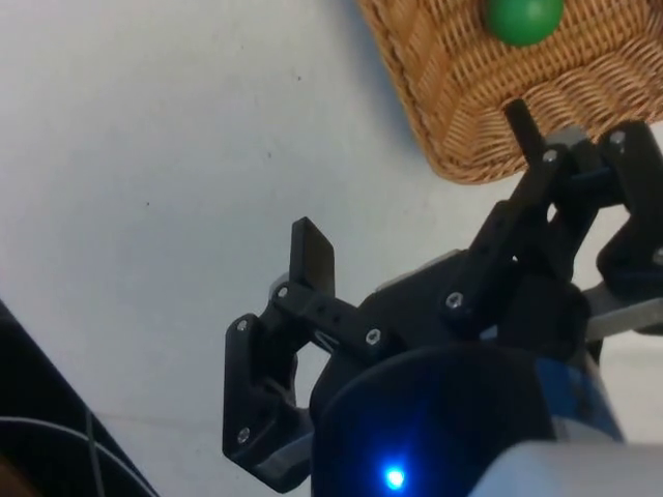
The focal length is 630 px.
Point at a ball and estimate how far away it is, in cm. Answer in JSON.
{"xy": [525, 19], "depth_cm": 37.1}
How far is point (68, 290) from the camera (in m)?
0.584
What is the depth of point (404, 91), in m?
0.388
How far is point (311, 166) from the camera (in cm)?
49.4
